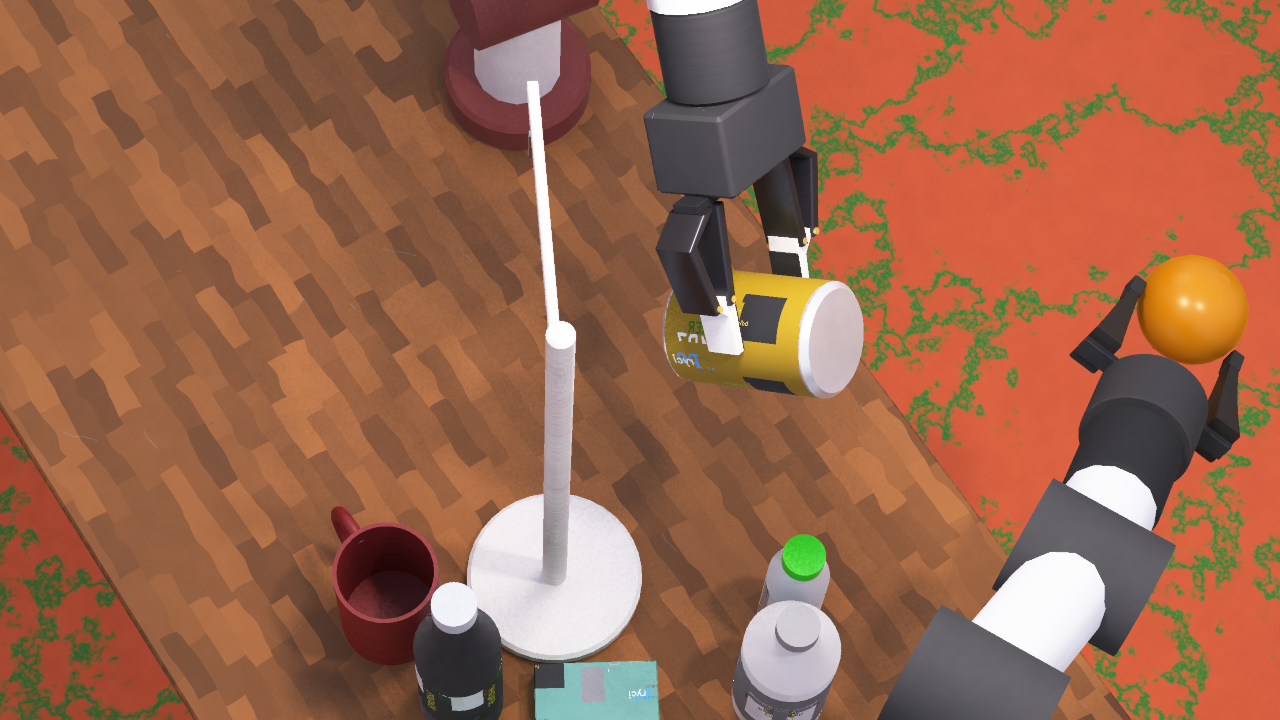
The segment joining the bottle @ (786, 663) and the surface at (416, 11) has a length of 0.66m.
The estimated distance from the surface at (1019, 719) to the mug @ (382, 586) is 0.57m.
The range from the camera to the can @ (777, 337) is 1.71m.
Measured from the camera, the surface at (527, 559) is 2.03m away.
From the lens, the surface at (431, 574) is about 1.99m away.
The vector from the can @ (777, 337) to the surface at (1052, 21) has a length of 1.44m.
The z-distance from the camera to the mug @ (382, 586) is 2.03m.
